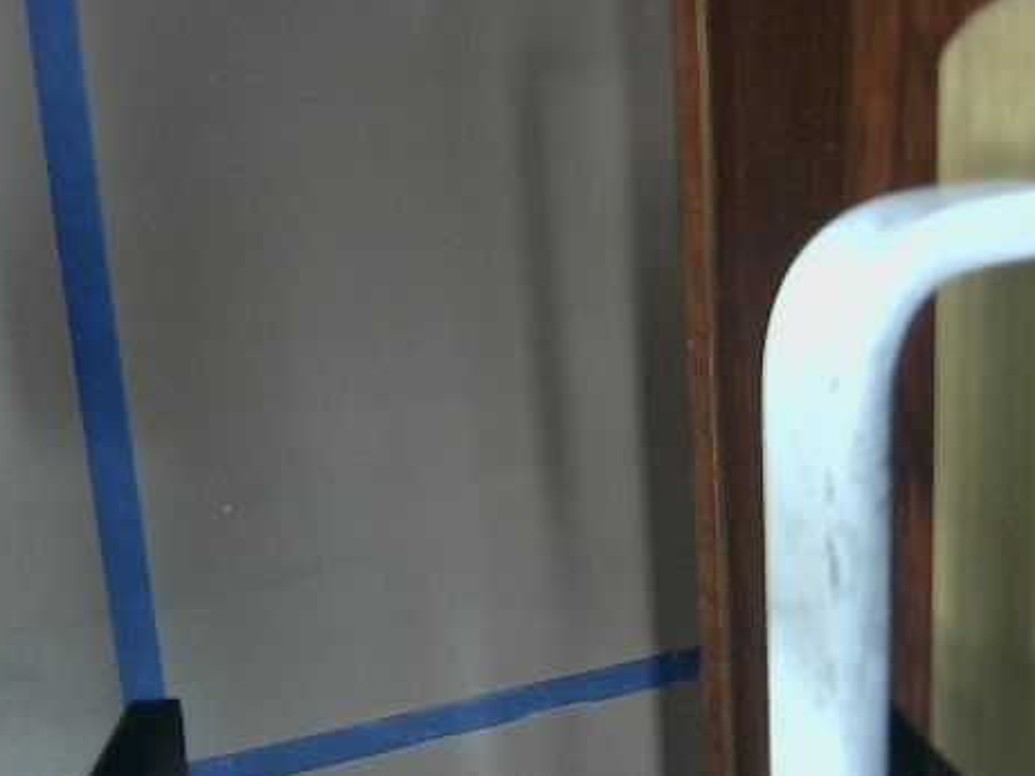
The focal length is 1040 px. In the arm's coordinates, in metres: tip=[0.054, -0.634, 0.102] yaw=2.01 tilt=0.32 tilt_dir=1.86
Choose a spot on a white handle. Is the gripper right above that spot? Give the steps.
White handle: at (860, 282)
Going straight down, the gripper lands at: (334, 510)
Error right in the picture ≈ 0.033 m
Error up in the picture ≈ 0.068 m
Picture right, in the arm's axes = (cos(yaw), sin(yaw)) = (cos(2.01), sin(2.01)) = (-0.425, 0.905)
Picture up, in the arm's axes = (-sin(yaw), cos(yaw)) = (-0.905, -0.425)
Move = error right × picture right + error up × picture up = 0.033 × (-0.425, 0.905) + 0.068 × (-0.905, -0.425) = (-0.076, 0.001) m
New position = tip + move = (0.054, -0.634) + (-0.076, 0.001) = (-0.022, -0.633) m
Distance to move = √((-0.076)² + 0.001²) = 0.076 m
Lined up (within 0.02 m)? 0.076 ≥ 0.02, so no
